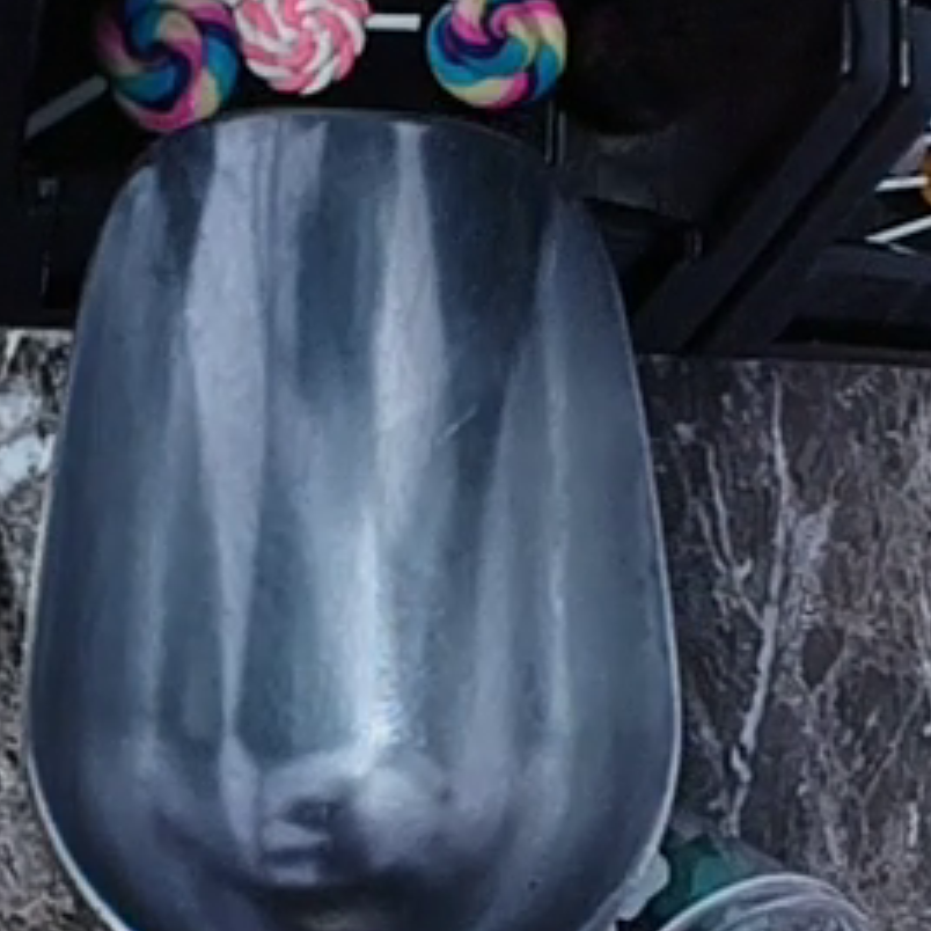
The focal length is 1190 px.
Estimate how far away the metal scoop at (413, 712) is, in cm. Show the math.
Real size ≈ 5.7 cm
Endpoints: (31, 699), (676, 722)
Size in pixels = √((676 - 31)² + (722 - 699)²) = 645 px
Depth = focal length × real size / size in pixels = 1190 × 5.7 / 645 = 10.5 cm
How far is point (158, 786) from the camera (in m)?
0.095
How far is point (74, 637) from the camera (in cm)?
10.0
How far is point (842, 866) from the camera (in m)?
0.308
